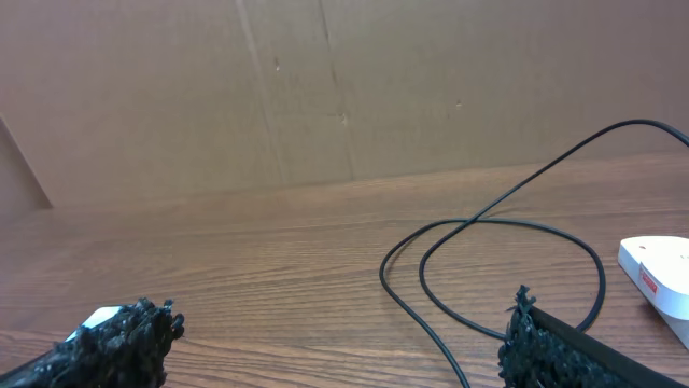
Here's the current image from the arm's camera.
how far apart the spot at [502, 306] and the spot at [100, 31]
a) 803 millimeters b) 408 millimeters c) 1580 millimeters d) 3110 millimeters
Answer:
a
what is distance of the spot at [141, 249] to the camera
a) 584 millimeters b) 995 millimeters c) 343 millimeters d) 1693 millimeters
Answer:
a
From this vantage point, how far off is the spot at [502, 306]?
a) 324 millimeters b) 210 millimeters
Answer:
a
